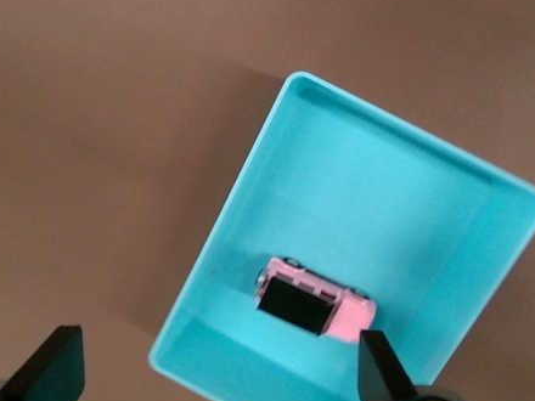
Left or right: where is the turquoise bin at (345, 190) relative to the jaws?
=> Right.
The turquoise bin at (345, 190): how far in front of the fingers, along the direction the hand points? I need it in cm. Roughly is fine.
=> About 34 cm.
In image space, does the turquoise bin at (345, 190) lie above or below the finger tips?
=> Above.
